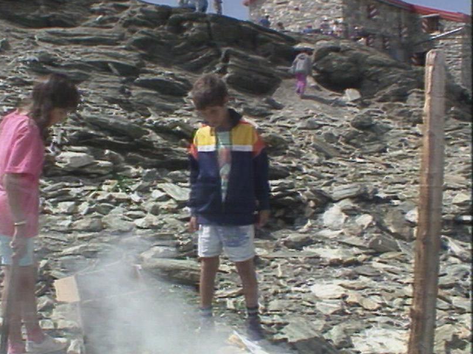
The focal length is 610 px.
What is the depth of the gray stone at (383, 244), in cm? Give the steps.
Endpoints: (367, 245), (396, 243)
Real size ≈ 29.2 cm
Size in the image = √((396 - 367)² + (245 - 243)²) = 29 px
Depth = focal length · real size / size in the image = 610 · 29.2 / 29 = 614.2 cm
